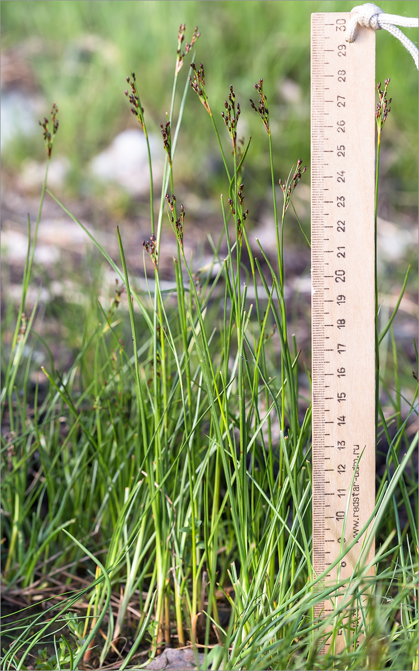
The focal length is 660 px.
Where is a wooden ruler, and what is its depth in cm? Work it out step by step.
Position in the image: (344, 285)
Edges: (339, 647), (344, 17)
Apparent span = √((344 - 339)² + (647 - 17)²) = 630 px
Real span ≈ 26.7 cm
Distance = focal length · real span / apparent span = 660 · 26.7 / 630 = 28.0 cm
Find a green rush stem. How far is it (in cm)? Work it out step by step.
Position in the image: (242, 381)
Edges: (235, 146), (245, 549)
Apparent span = √((245 - 235)² + (549 - 146)²) = 403 px
Real span ≈ 16.2 cm
Distance = focal length · real span / apparent span = 660 · 16.2 / 403 = 26.5 cm
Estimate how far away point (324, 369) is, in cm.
28.3
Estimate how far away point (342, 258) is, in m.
0.282
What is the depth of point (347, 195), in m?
0.281
